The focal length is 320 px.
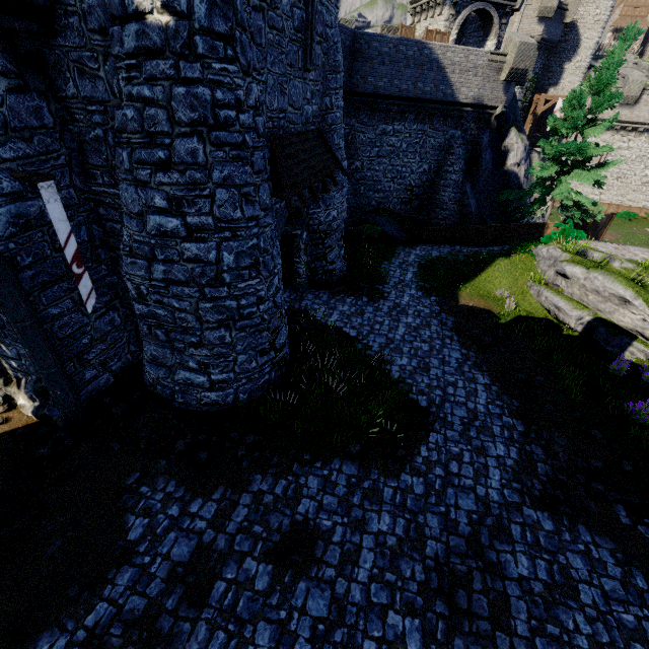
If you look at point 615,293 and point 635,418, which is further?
point 615,293

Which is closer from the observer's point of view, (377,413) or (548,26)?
(377,413)

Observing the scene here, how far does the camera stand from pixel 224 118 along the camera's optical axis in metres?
6.20

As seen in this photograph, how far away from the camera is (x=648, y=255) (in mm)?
16625

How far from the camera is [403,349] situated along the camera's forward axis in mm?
12008

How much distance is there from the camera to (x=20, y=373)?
837 centimetres

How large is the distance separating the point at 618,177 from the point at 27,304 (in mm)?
48008

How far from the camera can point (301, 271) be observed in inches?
579

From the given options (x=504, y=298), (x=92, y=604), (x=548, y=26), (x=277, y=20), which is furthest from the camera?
(x=548, y=26)

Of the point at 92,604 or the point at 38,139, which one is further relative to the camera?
the point at 38,139

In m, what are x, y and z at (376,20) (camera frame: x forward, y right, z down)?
(79.00, 12.71, -73.94)

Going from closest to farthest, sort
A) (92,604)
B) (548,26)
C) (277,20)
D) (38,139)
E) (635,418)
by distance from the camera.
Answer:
(92,604)
(38,139)
(277,20)
(635,418)
(548,26)

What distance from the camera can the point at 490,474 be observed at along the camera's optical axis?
26.7 feet

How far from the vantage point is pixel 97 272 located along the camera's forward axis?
27.8 feet

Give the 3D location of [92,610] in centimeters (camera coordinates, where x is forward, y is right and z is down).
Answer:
(555, -397, 490)

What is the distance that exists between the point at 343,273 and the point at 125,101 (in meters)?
11.9

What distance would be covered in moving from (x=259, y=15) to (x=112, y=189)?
5134mm

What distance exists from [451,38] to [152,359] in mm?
27286

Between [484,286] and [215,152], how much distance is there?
1458 cm

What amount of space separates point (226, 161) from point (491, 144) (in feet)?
73.6

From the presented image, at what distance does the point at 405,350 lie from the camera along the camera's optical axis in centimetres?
1196

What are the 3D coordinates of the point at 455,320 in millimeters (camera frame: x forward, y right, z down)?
(14086, 5700, -154)

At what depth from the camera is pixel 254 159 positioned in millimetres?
7000
